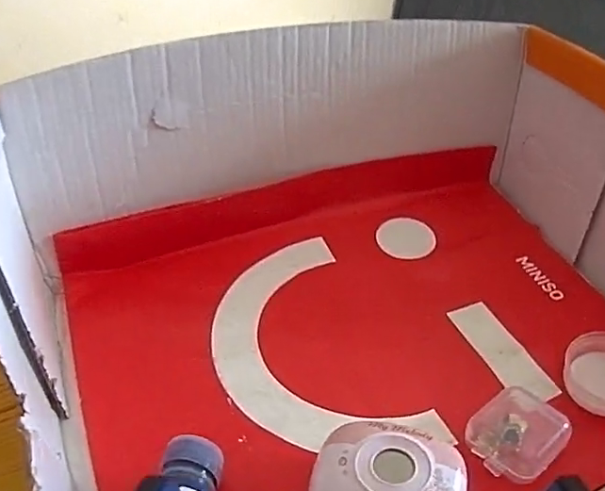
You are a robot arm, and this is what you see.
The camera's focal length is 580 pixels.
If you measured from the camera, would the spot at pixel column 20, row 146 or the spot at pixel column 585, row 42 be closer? The spot at pixel column 20, row 146.
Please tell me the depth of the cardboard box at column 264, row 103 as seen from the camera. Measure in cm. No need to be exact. ~28 cm.
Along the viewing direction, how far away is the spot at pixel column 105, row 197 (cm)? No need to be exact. ~27 cm.
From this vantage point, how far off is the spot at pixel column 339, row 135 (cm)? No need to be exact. ~30 cm.
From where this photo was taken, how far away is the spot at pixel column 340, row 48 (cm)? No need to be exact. ~28 cm.
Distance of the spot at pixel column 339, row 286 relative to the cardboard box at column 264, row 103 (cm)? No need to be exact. ~10 cm.
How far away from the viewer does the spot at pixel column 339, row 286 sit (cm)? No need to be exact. ~28 cm.
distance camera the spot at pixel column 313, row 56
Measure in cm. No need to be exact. ~28 cm.
